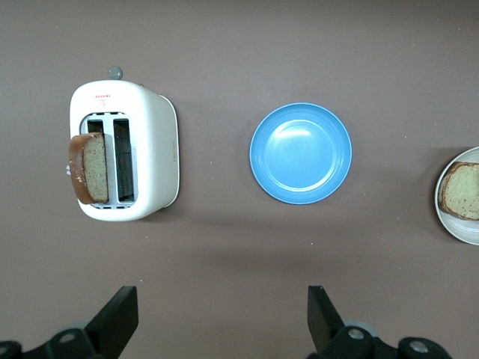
Input: Disregarding distance from the camera, which is smaller: the blue plate near (x=300, y=149) or the bread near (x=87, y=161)?
Output: bread
Input: Answer right or left: where is the bread relative to the blue plate near (x=300, y=149) in the photo?
Output: left
Input: Toward the toaster: must the blue plate near (x=300, y=149) shift left or right in the frame?
Output: left
